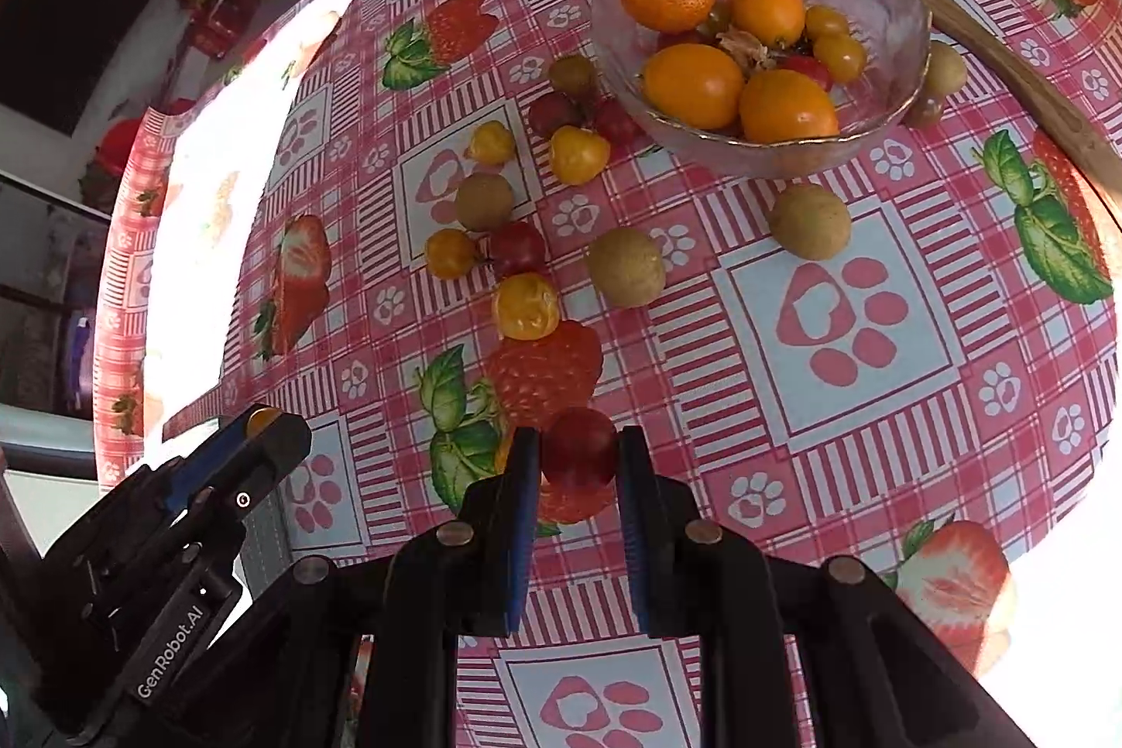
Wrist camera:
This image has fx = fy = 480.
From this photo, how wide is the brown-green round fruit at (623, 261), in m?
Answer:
0.024 m
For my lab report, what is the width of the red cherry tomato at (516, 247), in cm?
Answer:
2.1 cm
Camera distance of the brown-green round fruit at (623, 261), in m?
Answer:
0.152 m
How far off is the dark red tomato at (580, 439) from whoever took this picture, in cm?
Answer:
11.5 cm
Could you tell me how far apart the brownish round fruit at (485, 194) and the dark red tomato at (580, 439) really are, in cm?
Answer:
11.1 cm
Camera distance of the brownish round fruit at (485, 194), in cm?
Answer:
18.3 cm
